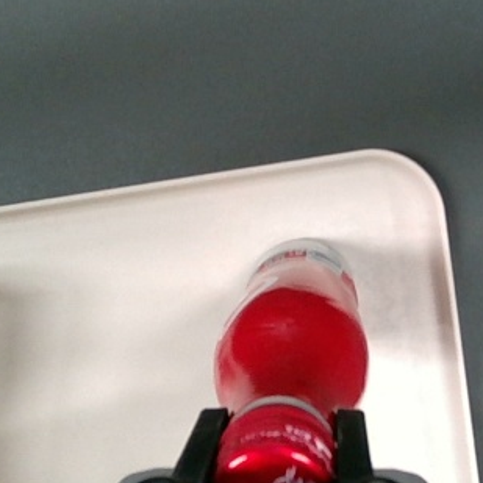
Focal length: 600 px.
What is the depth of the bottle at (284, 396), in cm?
16.6
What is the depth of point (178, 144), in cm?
30.6
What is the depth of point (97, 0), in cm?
30.5
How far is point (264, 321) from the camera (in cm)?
17.0
